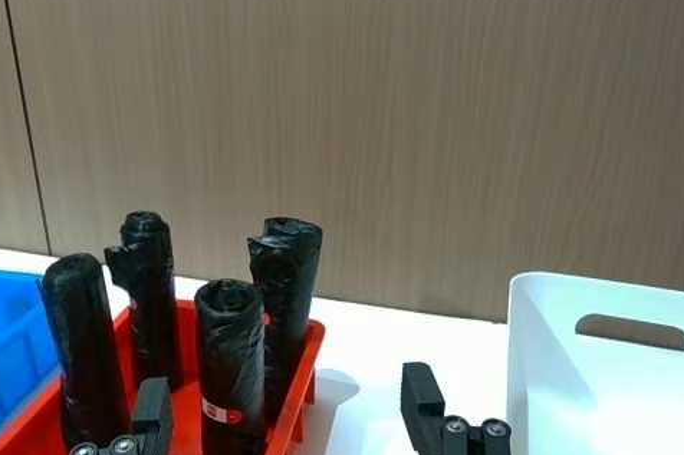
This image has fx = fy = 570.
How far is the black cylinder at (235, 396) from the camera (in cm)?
35.1
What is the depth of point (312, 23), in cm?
55.4
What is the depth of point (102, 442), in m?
0.40
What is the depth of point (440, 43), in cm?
52.5
